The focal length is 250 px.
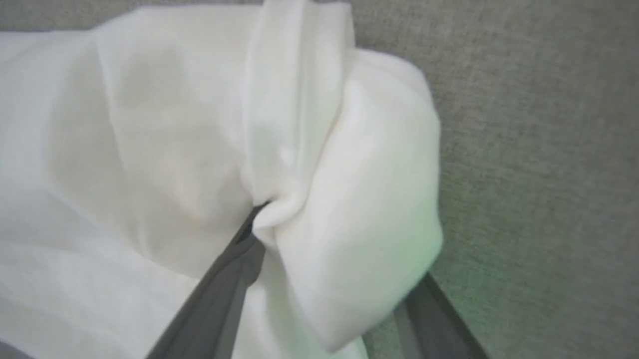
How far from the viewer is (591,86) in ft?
0.227
